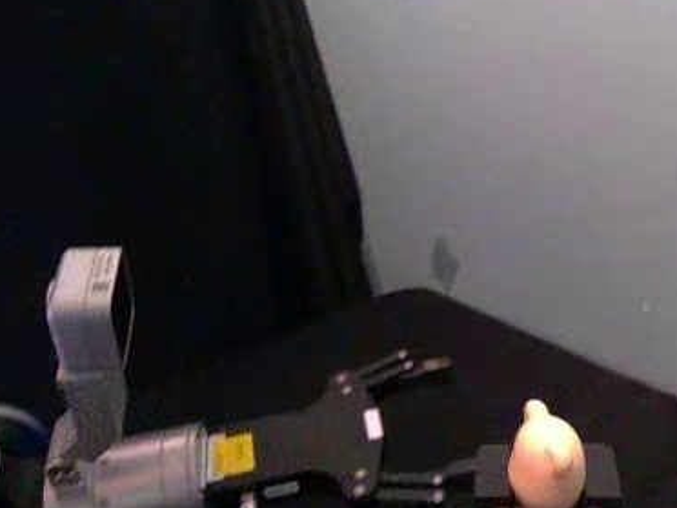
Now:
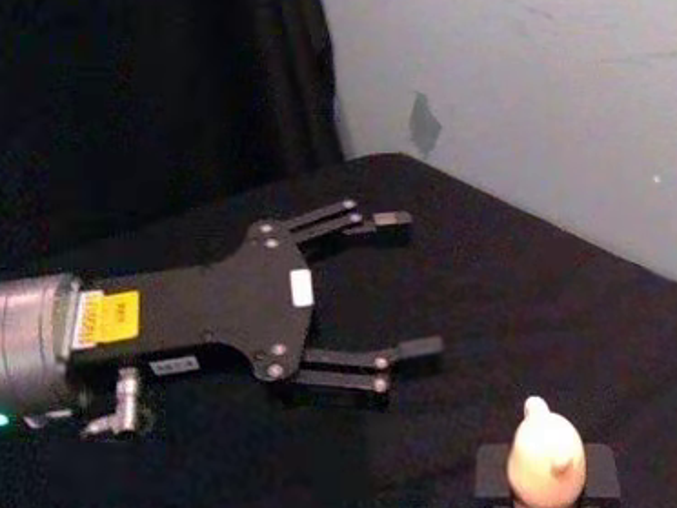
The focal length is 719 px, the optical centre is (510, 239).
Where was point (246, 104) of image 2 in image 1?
[285, 250]
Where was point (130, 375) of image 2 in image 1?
[249, 499]
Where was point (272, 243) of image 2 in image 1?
[347, 389]
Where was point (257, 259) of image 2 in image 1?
[337, 403]
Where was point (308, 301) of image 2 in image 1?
[379, 434]
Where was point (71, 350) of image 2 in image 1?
[207, 482]
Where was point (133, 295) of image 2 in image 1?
[248, 437]
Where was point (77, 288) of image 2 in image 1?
[206, 433]
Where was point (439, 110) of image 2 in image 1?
[458, 250]
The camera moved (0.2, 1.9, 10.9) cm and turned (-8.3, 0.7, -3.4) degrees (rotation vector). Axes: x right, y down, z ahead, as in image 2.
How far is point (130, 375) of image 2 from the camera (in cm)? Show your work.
In image 1: (249, 499)
Lens distortion: small
With the camera's turn undone = (249, 499) rotated by (8.3, -0.7, 3.4) degrees = (238, 372)
Shift in x = 238 - 130 = 108 px
Pixels from centre = 238 - 510 = -272 px
Depth = (focal length * move right - pixels from centre * move ahead) / shift = (719 * 0.2 - (-272) * 10.9) / 108 = (143.8 - (-2964.8)) / 108 = 3108.6 / 108 = 28.8 cm
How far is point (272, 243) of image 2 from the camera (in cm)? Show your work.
In image 1: (347, 389)
Lens distortion: small
With the camera's turn undone = (347, 389) rotated by (8.3, -0.7, 3.4) degrees = (335, 273)
Shift in x = 335 - 272 = 63 px
Pixels from centre = 335 - 510 = -175 px
Depth = (focal length * move right - pixels from centre * move ahead) / shift = (719 * 0.2 - (-175) * 10.9) / 63 = (143.8 - (-1907.5)) / 63 = 2051.3 / 63 = 32.6 cm
